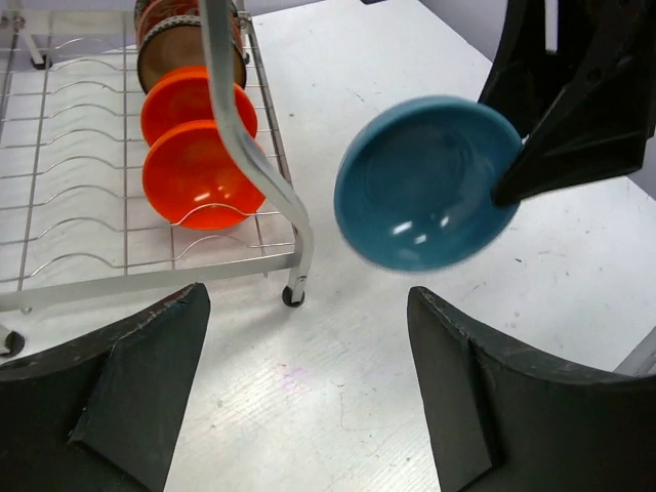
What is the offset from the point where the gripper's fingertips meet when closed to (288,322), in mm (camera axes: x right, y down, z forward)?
(-26, 56, 254)

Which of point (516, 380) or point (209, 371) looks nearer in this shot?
point (516, 380)

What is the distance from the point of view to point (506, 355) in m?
0.08

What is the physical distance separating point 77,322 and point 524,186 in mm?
384

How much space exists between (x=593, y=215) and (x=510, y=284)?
188 millimetres

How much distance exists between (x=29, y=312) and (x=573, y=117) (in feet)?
1.47

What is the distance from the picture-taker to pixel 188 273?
341 mm

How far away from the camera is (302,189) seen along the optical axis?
19.23 inches

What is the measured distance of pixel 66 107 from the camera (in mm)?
491

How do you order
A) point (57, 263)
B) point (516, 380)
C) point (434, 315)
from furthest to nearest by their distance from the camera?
point (57, 263), point (434, 315), point (516, 380)

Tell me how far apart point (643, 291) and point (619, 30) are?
1.437 ft

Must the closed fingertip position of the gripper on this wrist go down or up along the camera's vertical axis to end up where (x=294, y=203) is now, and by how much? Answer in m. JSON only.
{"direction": "up", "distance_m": 0.046}

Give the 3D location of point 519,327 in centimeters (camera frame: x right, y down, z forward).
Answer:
(21.9, 8.5, 44.0)

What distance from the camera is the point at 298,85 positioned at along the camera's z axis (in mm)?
579

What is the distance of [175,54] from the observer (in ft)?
1.47

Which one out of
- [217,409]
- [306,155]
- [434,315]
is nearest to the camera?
[434,315]

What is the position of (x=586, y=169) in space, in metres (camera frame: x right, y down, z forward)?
(0.146, -0.044, 0.218)

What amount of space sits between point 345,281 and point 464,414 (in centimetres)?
34.9

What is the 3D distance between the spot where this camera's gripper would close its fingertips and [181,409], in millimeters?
56

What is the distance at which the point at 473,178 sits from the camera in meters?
0.24

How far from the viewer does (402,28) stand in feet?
2.27

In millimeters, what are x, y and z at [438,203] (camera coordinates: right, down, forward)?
(74, -29, 253)

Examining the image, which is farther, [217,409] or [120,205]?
[120,205]

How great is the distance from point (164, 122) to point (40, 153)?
0.17 meters

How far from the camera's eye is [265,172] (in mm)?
222

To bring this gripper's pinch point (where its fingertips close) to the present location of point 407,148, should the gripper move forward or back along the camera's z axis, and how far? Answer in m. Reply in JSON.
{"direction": "forward", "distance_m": 0.078}

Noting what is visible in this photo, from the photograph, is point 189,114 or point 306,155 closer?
point 189,114
